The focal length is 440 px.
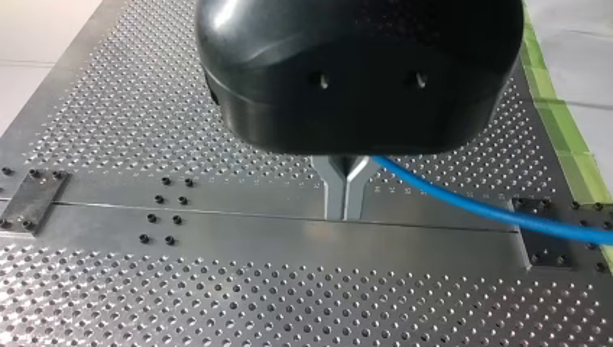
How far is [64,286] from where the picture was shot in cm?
47.7

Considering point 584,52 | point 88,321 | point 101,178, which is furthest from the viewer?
point 584,52

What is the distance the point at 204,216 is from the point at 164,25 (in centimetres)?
46.3

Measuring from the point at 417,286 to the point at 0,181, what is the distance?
0.54 meters

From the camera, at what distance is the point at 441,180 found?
58.8 centimetres

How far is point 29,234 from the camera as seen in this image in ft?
1.69

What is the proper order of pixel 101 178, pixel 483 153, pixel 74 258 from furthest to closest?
pixel 483 153
pixel 101 178
pixel 74 258

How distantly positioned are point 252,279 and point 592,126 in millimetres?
555

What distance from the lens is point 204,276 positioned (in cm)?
48.7

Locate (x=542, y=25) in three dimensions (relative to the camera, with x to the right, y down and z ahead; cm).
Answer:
(44.9, -31.4, 85.5)

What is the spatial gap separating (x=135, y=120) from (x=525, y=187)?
1.824ft

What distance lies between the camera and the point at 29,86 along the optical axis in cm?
71.0

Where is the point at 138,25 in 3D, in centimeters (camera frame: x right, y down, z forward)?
(-32.3, -30.2, 82.2)

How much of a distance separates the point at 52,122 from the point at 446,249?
577 millimetres

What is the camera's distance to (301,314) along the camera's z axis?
461 millimetres

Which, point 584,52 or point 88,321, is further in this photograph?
point 584,52

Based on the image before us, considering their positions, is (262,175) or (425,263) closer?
(425,263)

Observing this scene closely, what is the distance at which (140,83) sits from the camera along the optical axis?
710 millimetres

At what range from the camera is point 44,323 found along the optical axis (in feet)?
1.48

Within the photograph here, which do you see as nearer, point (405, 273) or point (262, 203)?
point (405, 273)

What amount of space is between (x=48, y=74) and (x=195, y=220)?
409 millimetres

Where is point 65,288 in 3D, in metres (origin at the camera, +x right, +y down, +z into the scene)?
(-0.265, 0.109, 0.476)

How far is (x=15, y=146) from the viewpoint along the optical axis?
2.006ft
